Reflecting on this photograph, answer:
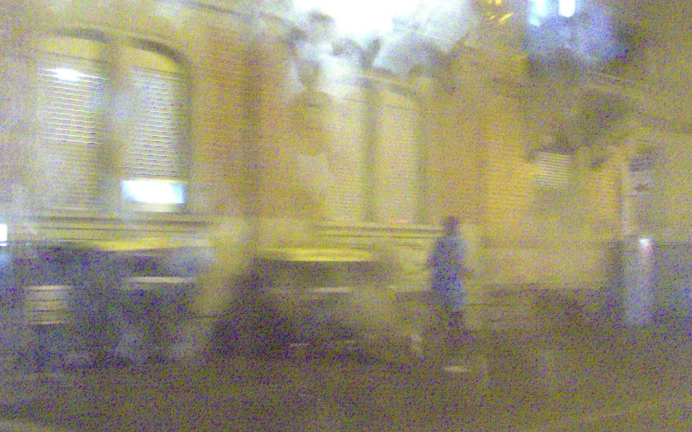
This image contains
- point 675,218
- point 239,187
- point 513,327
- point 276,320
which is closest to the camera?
point 276,320

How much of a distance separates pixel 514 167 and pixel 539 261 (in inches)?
70.0

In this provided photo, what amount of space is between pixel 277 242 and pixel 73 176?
2864 millimetres

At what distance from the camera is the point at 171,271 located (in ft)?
23.1

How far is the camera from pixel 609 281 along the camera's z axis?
1358 cm

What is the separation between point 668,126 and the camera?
44.1 feet

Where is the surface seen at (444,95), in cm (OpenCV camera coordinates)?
(153, -187, 1088)

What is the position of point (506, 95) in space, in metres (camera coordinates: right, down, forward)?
(2.75, -2.04, 12.00)

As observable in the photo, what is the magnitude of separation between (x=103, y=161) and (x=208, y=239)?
65.8 inches

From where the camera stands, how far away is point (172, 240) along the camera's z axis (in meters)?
7.15

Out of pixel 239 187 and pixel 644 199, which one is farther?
pixel 644 199

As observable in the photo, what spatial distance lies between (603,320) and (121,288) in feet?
32.2

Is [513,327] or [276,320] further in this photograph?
[513,327]

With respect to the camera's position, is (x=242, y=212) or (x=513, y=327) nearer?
(x=242, y=212)

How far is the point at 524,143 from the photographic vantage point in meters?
12.2

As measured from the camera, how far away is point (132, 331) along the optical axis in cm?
677

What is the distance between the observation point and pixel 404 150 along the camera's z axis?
10.6 meters

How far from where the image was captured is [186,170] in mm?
8162

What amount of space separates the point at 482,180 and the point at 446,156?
981mm

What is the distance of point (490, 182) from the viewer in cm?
1175

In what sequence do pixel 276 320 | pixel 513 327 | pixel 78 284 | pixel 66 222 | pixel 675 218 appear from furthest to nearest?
1. pixel 675 218
2. pixel 513 327
3. pixel 276 320
4. pixel 66 222
5. pixel 78 284

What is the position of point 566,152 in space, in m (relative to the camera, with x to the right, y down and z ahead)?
(4.25, -1.17, 13.52)

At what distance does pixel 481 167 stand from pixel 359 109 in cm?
272
